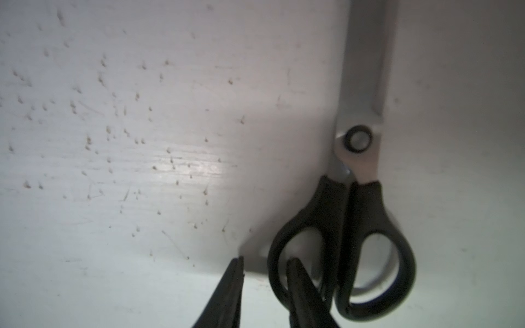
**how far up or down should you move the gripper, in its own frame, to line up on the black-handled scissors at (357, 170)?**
Up 2.0 inches

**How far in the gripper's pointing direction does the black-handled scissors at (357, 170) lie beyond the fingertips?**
Approx. 0.2 inches

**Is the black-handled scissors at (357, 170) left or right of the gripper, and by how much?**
Right 1.6 inches

